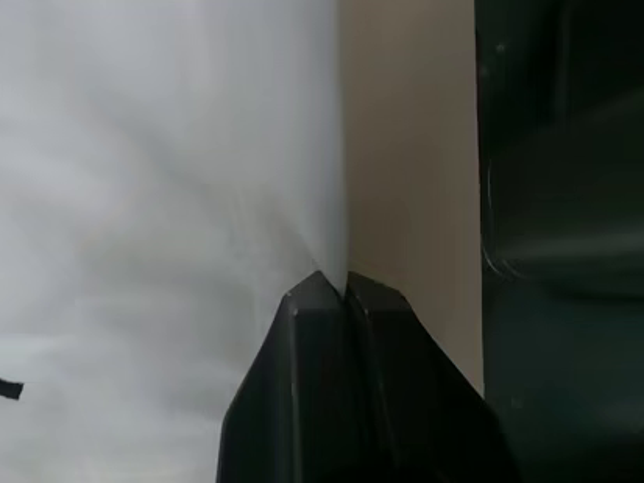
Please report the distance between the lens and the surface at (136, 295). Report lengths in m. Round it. 0.10 meters
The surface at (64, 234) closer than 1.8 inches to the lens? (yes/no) no
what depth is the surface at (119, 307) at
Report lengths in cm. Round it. 10 centimeters
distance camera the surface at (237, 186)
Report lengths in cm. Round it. 10 centimeters
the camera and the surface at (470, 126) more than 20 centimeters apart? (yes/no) no
